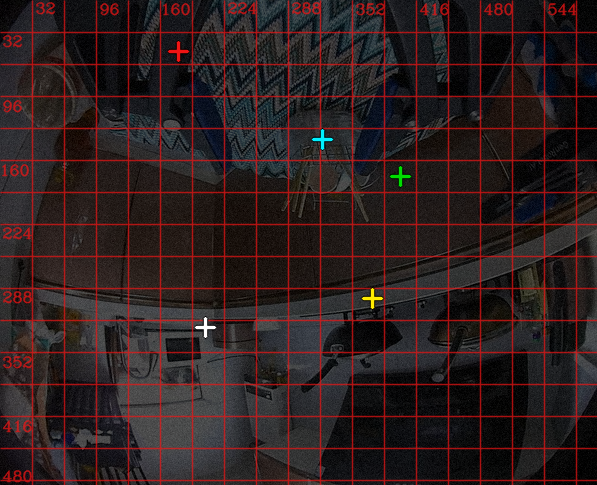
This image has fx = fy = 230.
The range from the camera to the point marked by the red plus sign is 1.7 inches.
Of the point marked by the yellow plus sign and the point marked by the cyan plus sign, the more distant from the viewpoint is the point marked by the yellow plus sign.
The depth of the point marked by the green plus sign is 20.1 inches.
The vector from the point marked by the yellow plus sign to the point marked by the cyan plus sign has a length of 14.6 inches.
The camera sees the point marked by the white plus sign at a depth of 56.3 inches.
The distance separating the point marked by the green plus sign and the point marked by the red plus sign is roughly 22.0 inches.
